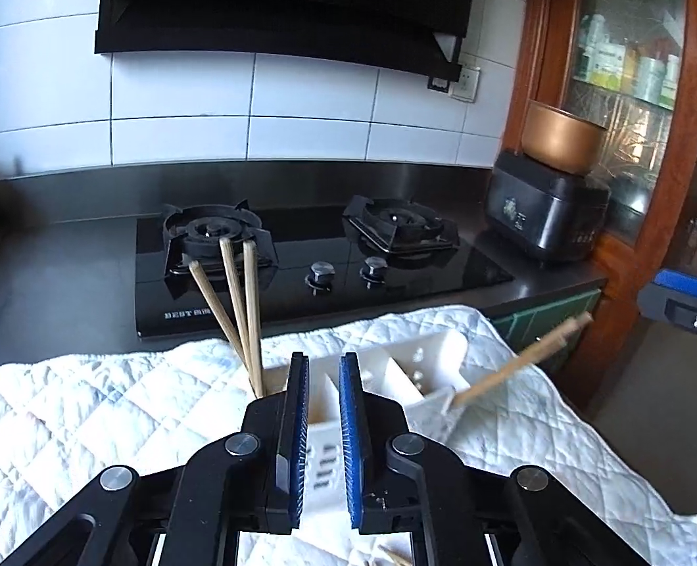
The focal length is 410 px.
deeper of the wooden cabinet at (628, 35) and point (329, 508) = The wooden cabinet at (628, 35)
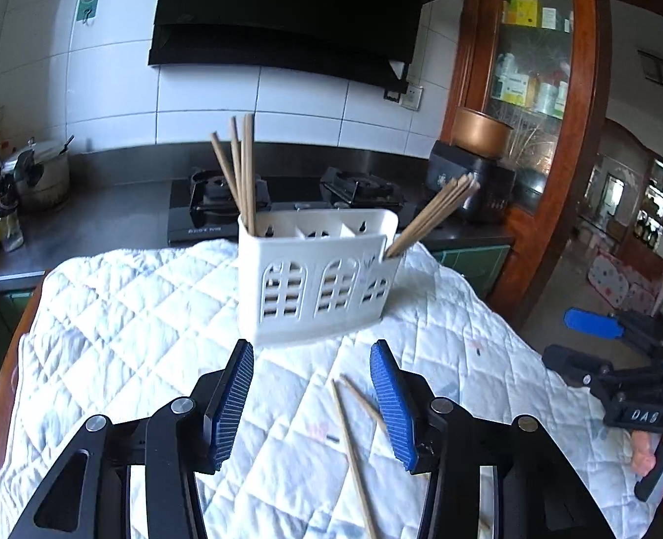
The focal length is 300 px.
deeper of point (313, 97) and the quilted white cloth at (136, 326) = Point (313, 97)
